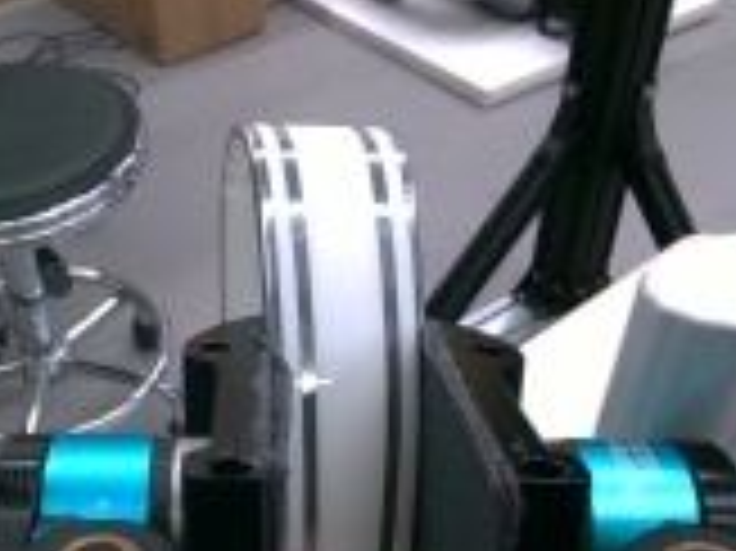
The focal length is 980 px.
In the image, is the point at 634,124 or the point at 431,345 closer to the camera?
the point at 431,345

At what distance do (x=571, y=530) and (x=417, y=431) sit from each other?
0.02 m

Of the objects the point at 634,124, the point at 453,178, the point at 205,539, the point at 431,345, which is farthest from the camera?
the point at 453,178

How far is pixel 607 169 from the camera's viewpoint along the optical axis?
4.372 feet

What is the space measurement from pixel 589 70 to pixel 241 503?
4.084 feet

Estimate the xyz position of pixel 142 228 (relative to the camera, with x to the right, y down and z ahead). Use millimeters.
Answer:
(-385, -80, 1637)

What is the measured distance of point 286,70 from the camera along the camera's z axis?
82.99 inches

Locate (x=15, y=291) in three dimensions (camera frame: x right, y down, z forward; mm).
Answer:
(-411, 17, 1104)

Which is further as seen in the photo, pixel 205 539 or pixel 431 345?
pixel 431 345

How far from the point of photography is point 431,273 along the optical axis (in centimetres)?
157.8

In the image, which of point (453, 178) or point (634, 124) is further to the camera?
point (453, 178)

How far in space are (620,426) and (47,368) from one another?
3.749 feet

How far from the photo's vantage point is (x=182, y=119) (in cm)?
193.7

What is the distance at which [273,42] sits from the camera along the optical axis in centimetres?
221.0

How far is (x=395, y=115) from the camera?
196.8 cm

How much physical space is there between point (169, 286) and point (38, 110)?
0.51 m

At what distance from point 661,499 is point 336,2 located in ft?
7.61

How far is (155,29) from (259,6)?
0.26 meters

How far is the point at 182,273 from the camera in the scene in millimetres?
1545

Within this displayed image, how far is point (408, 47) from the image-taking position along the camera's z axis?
84.02 inches

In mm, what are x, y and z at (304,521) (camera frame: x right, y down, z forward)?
(-6, 23, 92)

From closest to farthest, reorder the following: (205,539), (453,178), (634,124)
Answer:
(205,539) < (634,124) < (453,178)

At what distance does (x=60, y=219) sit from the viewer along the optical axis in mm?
932
